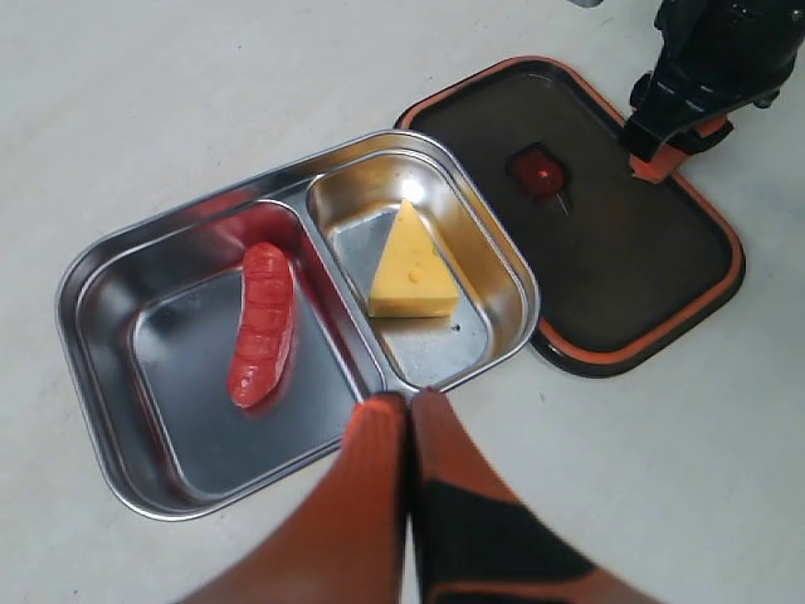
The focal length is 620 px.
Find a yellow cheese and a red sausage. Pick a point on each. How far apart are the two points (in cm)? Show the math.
Yellow cheese: pixel (414, 264), depth ≈ 35.2 cm
Red sausage: pixel (262, 322), depth ≈ 33.6 cm
Offset across the image ≈ 8.9 cm
Depth offset = 35.2 - 33.6 = 1.6 cm
Distance = sqrt(offset across the image^2 + depth offset^2) = sqrt(8.9^2 + 1.6^2) = 9.0 cm
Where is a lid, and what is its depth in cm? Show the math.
Location: (629, 252)
Edge pixels: (494, 66), (669, 344)
Span in pixels = sqrt((669 - 494)^2 + (344 - 66)^2) = 328 px
Actual span ≈ 22.9 cm
Distance from the camera = focal length * actual span / span in pixels = 620 * 22.9 / 328 = 43.3 cm
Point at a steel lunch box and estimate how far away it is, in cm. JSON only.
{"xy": [88, 379], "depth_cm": 29.2}
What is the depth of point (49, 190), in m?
0.410
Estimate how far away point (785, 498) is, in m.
0.332
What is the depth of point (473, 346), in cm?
36.3
